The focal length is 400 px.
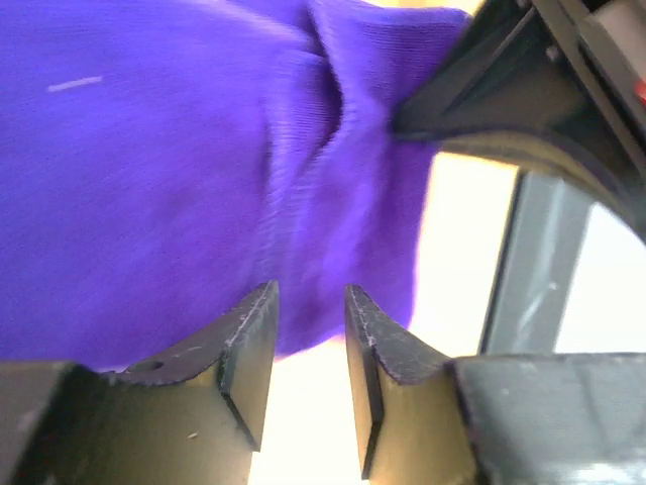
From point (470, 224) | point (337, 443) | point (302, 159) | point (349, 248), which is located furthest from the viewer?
point (470, 224)

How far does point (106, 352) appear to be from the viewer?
0.147m

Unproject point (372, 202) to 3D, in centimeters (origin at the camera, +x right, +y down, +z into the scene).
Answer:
(2.4, -2.3, 20.1)

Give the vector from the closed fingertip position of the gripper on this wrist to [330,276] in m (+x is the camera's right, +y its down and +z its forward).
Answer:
(0.008, -0.002, 0.050)

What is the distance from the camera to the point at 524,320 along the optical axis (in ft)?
1.161

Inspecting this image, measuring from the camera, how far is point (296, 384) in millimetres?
214

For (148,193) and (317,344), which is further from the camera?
(317,344)

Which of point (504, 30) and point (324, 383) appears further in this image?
point (324, 383)

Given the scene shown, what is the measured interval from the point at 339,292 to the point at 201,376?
13.3 cm

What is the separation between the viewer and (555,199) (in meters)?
0.331

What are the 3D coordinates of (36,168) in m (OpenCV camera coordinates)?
(-0.089, -0.025, 0.121)

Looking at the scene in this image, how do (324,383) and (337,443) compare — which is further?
(337,443)

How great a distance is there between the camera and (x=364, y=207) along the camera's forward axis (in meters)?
0.200

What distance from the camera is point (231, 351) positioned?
0.306 feet

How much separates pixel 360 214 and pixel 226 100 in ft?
0.277

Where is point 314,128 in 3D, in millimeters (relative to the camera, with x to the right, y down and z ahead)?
(-5, -51, 170)

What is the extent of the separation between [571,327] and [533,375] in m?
0.460

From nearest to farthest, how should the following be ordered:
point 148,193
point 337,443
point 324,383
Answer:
point 148,193 < point 324,383 < point 337,443

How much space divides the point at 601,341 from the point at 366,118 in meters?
0.478

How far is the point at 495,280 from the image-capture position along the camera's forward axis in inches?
12.20

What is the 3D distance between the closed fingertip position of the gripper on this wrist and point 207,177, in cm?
5.9

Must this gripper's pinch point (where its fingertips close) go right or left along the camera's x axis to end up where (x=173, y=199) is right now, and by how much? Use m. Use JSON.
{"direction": "left", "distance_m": 0.051}

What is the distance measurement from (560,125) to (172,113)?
0.128 m

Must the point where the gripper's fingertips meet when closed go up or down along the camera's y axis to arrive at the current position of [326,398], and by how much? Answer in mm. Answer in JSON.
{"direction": "down", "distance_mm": 72}

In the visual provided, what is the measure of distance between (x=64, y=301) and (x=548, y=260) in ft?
1.180

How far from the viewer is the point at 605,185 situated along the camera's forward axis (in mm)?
107

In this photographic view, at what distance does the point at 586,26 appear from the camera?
0.347 feet
